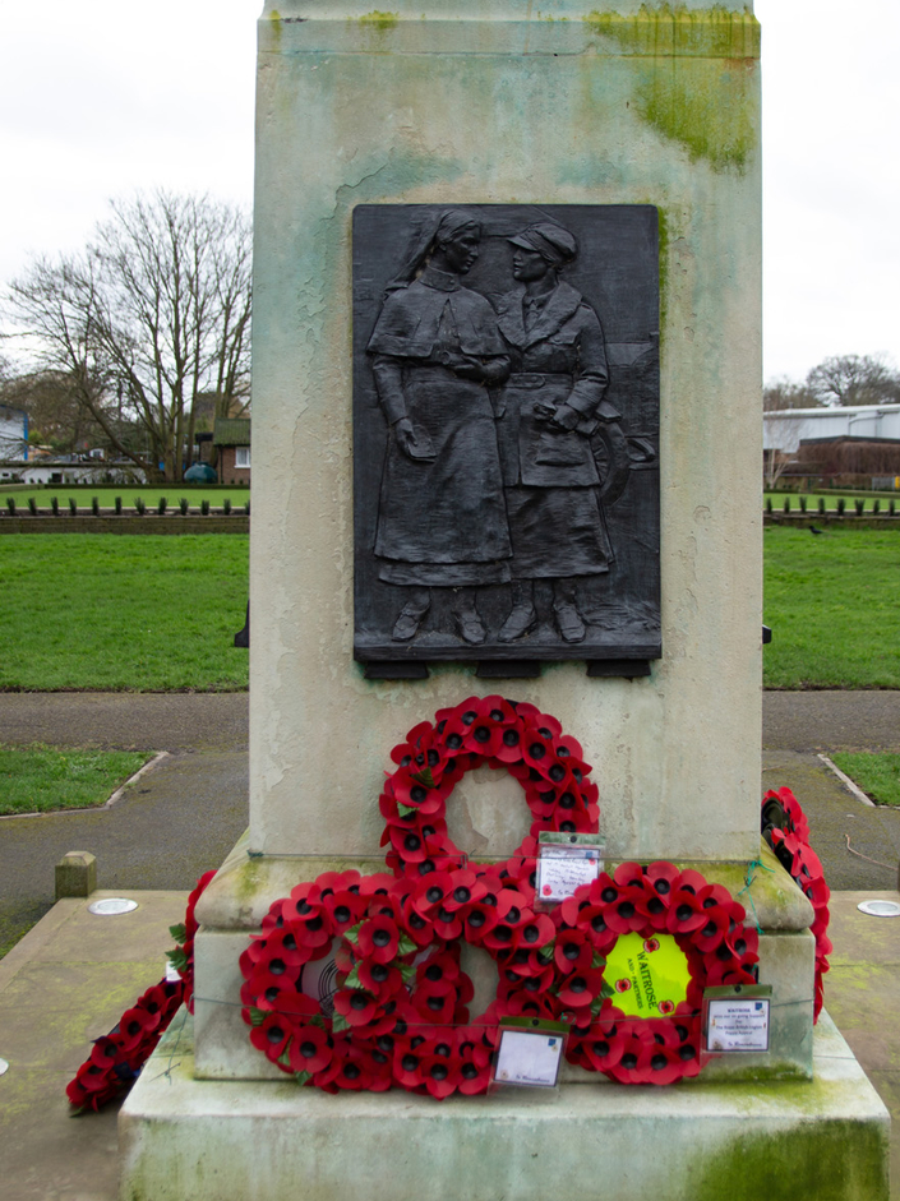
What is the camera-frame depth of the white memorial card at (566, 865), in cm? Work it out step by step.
Opposite edges: (548, 831), (548, 907)
Actual span parallel to the image plane ≈ 19.0 cm
Apparent span = 907 − 831 = 76 px
Focal length ≈ 1090 px
Depth = focal length × actual span ÷ apparent span = 1090 × 19.0 ÷ 76 = 272.5 cm
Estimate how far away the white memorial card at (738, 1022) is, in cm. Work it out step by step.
Opposite edges: (706, 1025), (768, 1025)
Actual span parallel to the image plane ≈ 14.9 cm
Apparent span = 768 − 706 = 62 px
Depth = focal length × actual span ÷ apparent span = 1090 × 14.9 ÷ 62 = 262.0 cm
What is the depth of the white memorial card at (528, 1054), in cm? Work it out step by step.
Opposite edges: (497, 1054), (559, 1061)
Actual span parallel to the image plane ≈ 14.7 cm
Apparent span = √((559 − 497)² + (1061 − 1054)²) = 62 px
Depth = focal length × actual span ÷ apparent span = 1090 × 14.7 ÷ 62 = 258.4 cm
